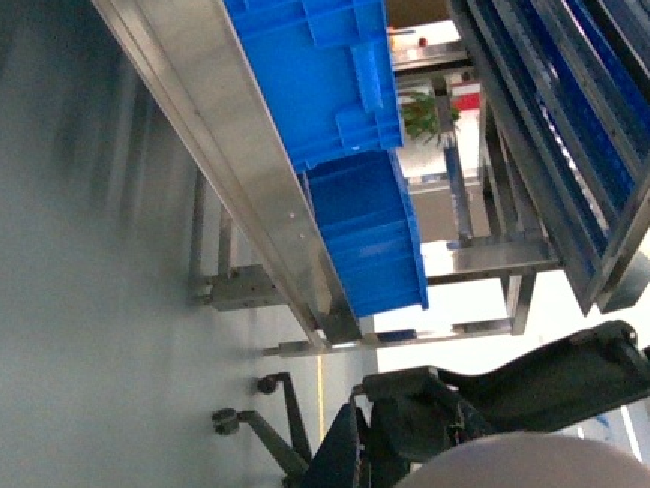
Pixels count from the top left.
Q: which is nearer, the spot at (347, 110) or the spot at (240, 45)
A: The spot at (240, 45).
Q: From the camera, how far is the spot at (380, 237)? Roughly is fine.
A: Approximately 106 cm.
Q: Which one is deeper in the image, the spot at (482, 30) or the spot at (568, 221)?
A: The spot at (482, 30).
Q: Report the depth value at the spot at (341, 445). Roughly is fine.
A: Approximately 9 cm.
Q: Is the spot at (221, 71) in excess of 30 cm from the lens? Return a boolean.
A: True
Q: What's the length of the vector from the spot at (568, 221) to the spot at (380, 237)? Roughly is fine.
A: Approximately 39 cm.
